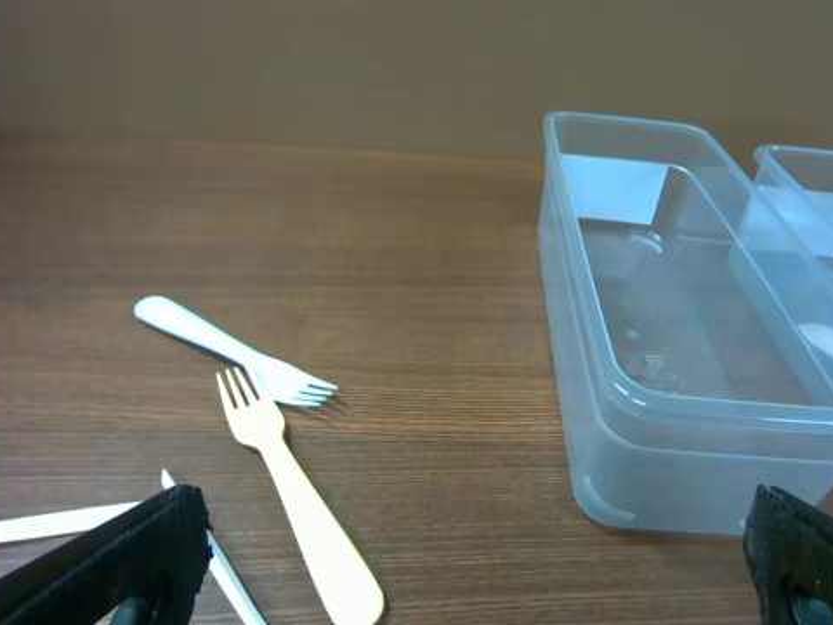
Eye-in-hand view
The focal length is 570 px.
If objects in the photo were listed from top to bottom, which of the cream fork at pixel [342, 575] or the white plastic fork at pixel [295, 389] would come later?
The cream fork.
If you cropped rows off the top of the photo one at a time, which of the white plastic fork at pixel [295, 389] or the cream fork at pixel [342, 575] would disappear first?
The white plastic fork.
